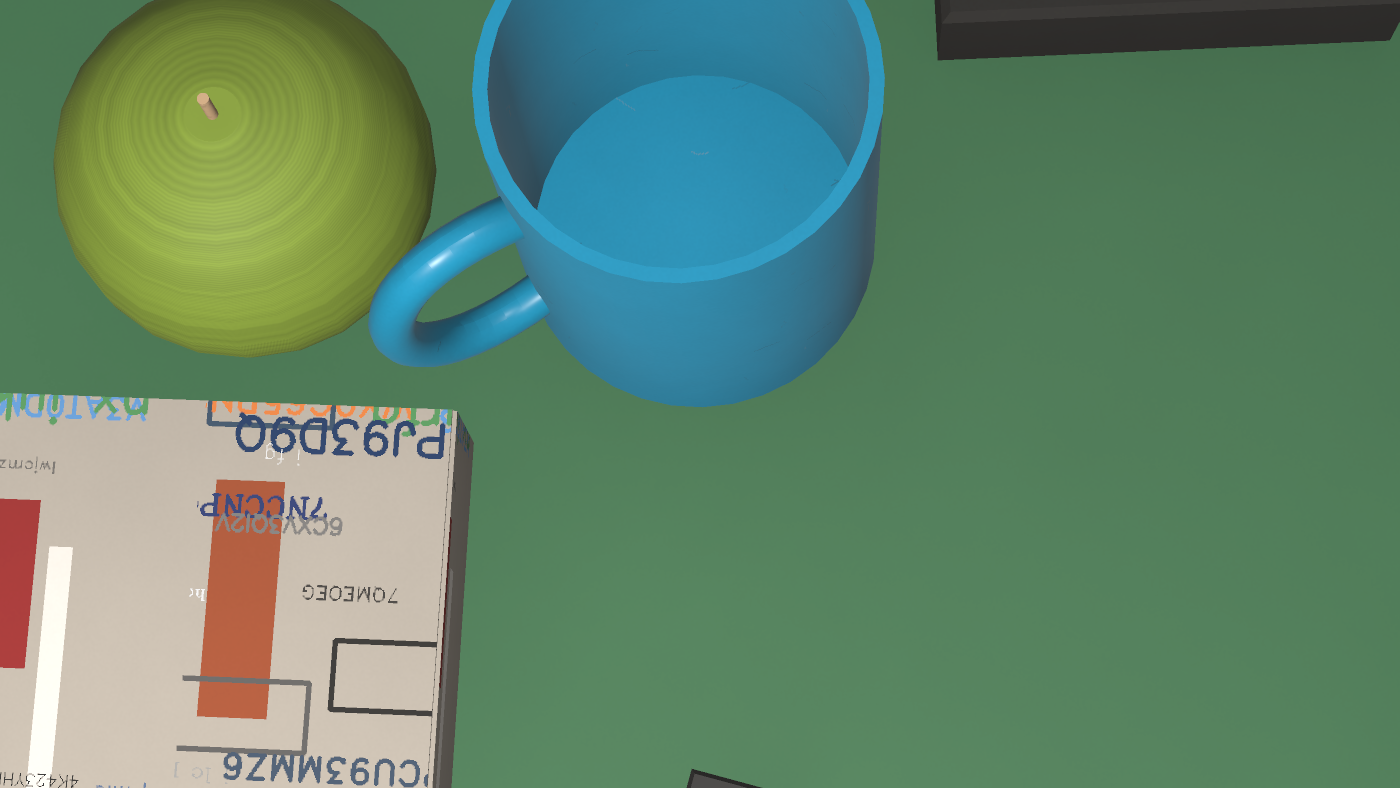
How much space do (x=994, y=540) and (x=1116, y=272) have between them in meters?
0.069

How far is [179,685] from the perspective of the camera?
25.86 inches

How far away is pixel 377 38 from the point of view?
67.2cm

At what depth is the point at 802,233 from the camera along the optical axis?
0.597 m

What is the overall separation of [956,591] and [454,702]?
4.54 inches

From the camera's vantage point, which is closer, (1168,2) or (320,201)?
(320,201)

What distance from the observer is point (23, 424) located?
0.671 m

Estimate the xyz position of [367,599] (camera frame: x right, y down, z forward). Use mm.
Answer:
(-72, 44, 660)

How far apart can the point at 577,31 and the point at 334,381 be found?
0.105 m

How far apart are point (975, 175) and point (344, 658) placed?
185 millimetres

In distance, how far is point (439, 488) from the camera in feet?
2.180

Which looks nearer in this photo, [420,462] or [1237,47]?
[420,462]

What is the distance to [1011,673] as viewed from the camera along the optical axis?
68.4 centimetres

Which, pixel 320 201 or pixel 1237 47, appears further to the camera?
pixel 1237 47

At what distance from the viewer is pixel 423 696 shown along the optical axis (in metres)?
0.654

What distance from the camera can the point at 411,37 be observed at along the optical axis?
0.724 metres

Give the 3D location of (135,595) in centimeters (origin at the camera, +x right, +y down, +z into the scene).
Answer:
(-12.2, 4.4, 66.2)

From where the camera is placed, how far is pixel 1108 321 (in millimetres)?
702

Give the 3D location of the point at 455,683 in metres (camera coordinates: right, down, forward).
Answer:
(-0.055, 0.065, 0.684)

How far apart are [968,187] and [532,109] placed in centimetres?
10.8

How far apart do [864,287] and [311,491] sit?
0.134 m
